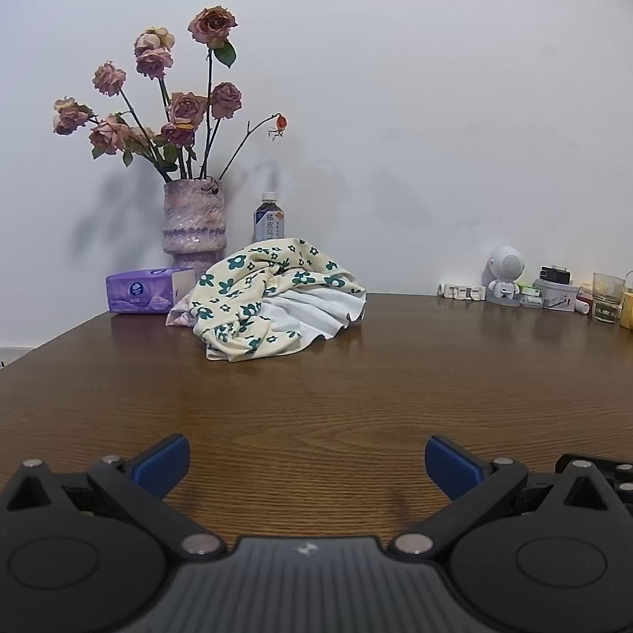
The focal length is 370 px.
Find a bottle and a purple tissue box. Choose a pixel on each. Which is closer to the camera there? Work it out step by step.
Bottle: at (269, 218), depth ≈ 68.0 cm
Purple tissue box: at (153, 291), depth ≈ 54.8 cm
Comparison: 54.8 < 68.0
Closer to the camera: purple tissue box
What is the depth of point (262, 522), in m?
0.167
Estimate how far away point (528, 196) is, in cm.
71.1
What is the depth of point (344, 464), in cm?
21.5
